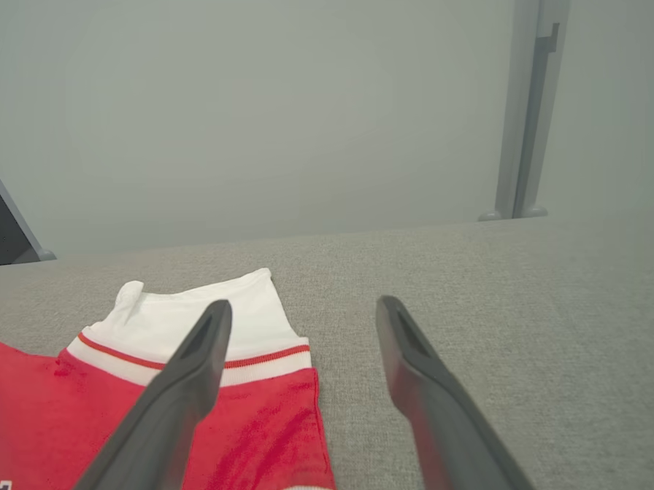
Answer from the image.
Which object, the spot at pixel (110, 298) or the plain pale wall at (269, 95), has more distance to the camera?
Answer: plain pale wall at (269, 95)
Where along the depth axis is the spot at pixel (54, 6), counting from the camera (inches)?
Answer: 20
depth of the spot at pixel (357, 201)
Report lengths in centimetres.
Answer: 64
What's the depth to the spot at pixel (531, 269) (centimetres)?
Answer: 26
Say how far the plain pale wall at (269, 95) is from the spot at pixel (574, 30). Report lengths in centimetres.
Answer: 42
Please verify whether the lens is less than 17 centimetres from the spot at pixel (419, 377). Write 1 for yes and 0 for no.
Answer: 1
